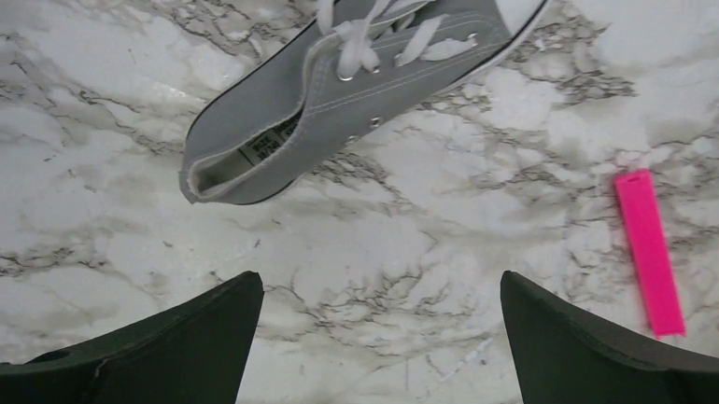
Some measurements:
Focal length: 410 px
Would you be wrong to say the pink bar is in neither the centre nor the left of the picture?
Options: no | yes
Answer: no
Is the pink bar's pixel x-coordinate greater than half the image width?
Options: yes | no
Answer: yes
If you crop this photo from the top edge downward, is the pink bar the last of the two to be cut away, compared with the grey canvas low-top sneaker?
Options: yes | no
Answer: yes
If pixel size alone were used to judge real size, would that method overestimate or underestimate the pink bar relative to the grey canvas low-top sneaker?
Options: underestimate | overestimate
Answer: underestimate
